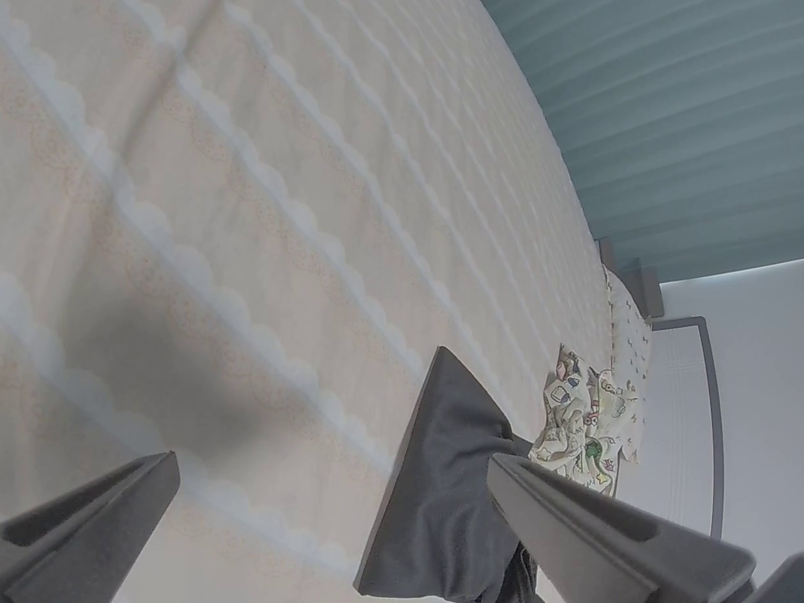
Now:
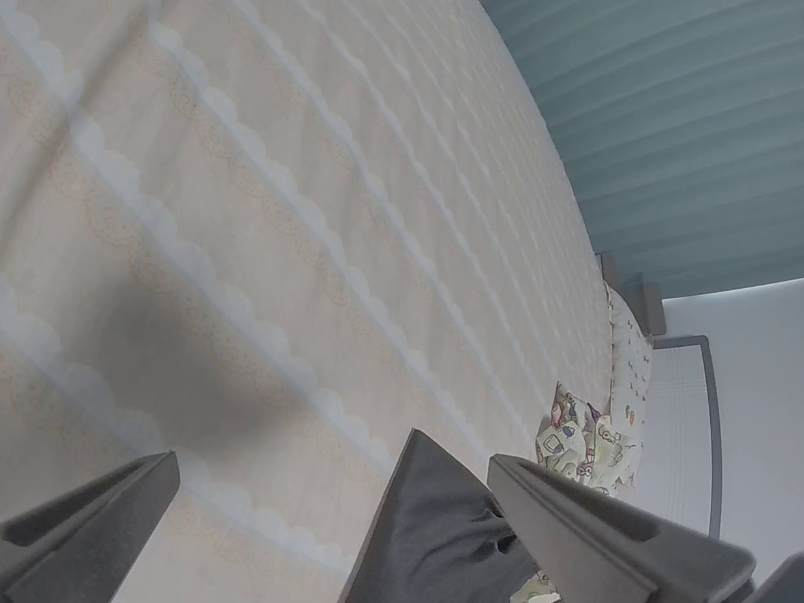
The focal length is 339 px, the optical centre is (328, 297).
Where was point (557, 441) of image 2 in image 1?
[563, 391]
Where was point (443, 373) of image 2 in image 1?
[462, 306]
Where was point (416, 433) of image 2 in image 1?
[441, 350]
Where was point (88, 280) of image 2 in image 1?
[194, 182]
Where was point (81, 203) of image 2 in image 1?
[188, 125]
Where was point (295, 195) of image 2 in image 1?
[342, 142]
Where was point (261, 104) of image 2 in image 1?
[312, 71]
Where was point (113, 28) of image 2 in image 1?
[198, 1]
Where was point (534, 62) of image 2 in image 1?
[530, 54]
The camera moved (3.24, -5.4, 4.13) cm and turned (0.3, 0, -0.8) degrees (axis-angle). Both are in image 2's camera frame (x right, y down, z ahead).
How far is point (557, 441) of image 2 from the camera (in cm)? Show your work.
In image 1: (563, 391)
Lens distortion: too large to triangulate
Estimated depth ≈ 41.0 cm
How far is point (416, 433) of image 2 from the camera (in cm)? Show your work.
In image 1: (441, 350)
Lens distortion: too large to triangulate
Estimated depth ≈ 24.2 cm
